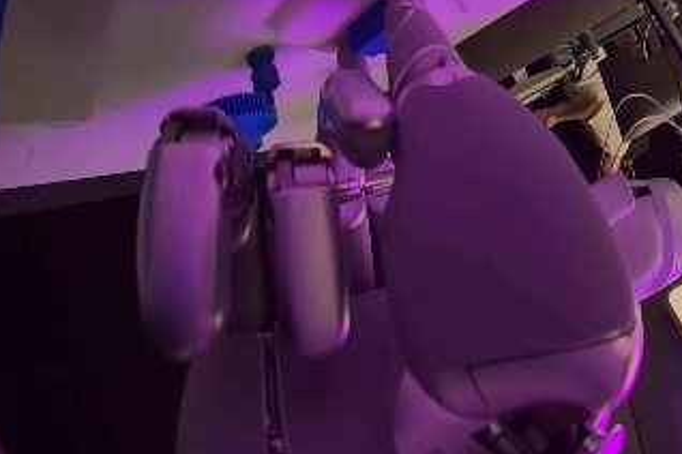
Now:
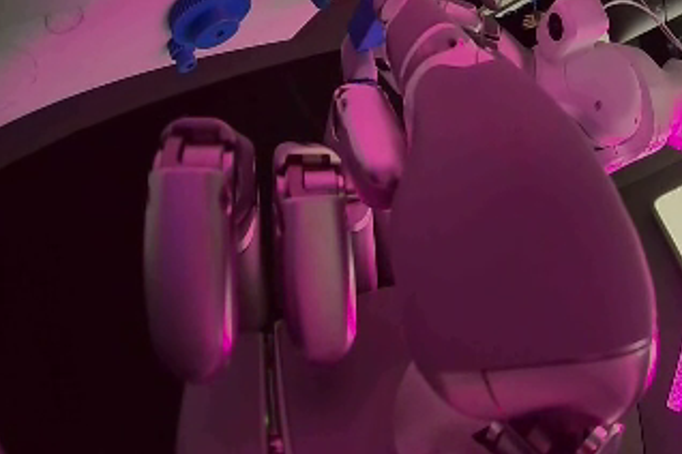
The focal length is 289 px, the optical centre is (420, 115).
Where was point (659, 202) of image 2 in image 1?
[674, 296]
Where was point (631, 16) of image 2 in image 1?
[641, 111]
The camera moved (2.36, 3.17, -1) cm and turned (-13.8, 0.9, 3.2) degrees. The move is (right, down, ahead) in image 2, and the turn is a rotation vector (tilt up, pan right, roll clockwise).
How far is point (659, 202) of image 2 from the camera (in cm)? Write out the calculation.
Match in image 1: (674, 296)
Lens distortion: too large to triangulate
Depth by eye ≈ 182.7 cm
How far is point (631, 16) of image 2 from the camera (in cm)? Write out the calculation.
Match in image 1: (641, 111)
Lens distortion: too large to triangulate
Depth by eye ≈ 110.5 cm
